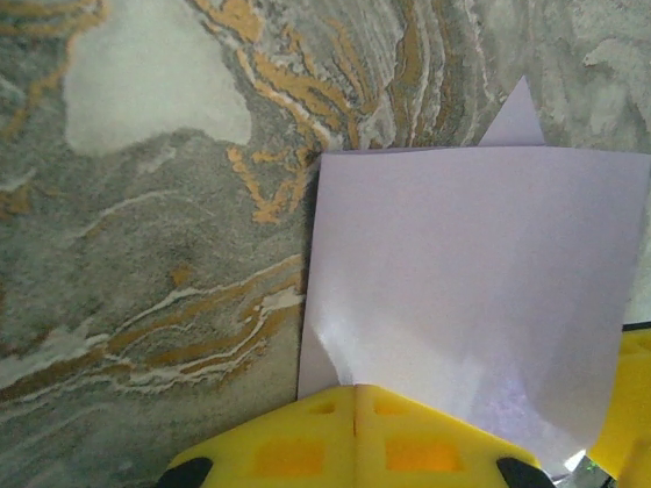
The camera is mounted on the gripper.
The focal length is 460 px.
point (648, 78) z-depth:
15 cm
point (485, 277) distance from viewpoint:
10 cm
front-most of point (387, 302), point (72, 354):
point (72, 354)
